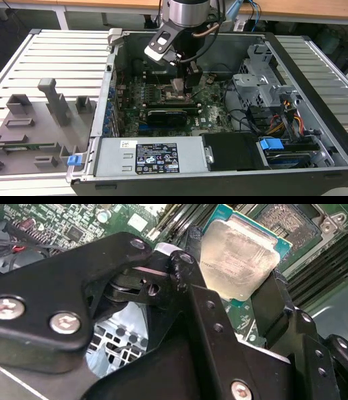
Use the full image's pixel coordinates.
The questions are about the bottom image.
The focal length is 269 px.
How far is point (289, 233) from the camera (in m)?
0.22
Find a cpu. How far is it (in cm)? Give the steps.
Location: (237, 258)
Edges: (201, 237), (267, 276)
Apparent span = √((267 − 201)² + (276 − 237)²) = 77 px
Actual span ≈ 4.2 cm
Depth = focal length × actual span / apparent span = 269 × 4.2 / 77 = 14.7 cm
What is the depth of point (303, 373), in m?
0.08
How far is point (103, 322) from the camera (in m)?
0.30
